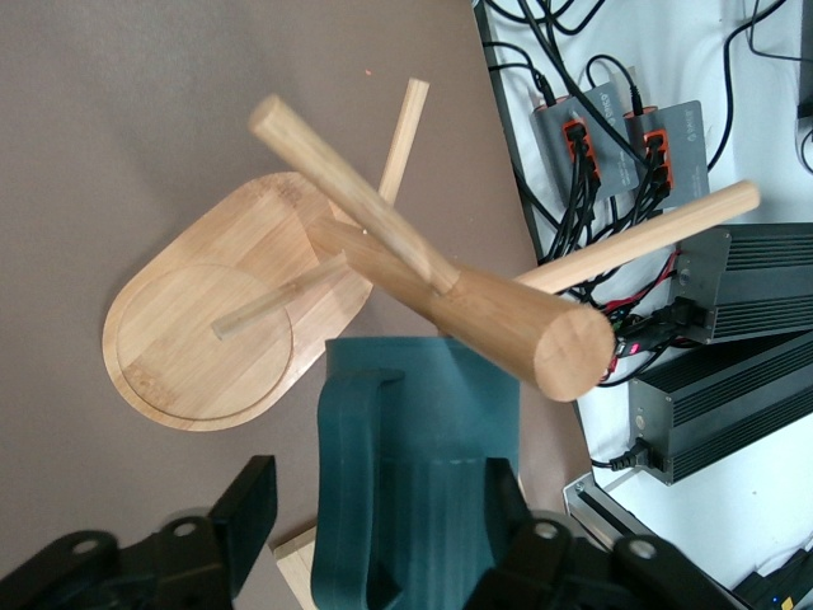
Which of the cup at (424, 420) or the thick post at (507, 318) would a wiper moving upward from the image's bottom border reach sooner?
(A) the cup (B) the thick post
(A)

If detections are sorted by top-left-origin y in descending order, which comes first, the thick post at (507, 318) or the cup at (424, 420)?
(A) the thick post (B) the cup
(B)

